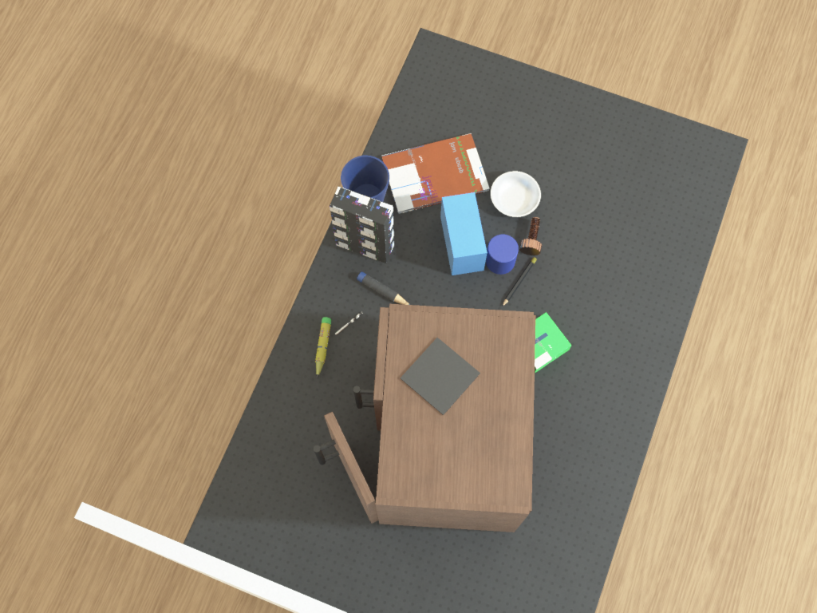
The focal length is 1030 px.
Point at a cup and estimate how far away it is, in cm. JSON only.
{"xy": [366, 176], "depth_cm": 189.0}
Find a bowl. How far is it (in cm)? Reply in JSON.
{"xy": [515, 194], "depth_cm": 190.4}
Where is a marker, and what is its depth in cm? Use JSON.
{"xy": [380, 288], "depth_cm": 182.9}
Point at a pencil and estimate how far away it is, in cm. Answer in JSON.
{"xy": [519, 280], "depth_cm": 184.4}
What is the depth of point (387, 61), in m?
2.91
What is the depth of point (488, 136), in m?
1.95
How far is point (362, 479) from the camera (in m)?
1.51
